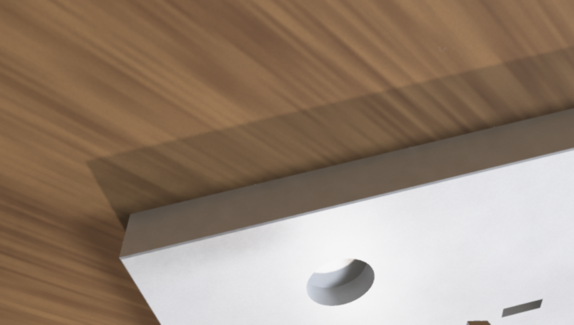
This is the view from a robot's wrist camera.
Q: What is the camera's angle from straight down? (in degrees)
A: 35
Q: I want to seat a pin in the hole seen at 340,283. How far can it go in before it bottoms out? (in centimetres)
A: 0.8
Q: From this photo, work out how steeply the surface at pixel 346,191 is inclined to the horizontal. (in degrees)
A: 90
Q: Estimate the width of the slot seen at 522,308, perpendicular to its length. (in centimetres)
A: 0.6
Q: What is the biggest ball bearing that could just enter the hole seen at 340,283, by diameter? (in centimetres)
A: 2.4
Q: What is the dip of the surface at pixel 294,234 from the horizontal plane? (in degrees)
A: 0
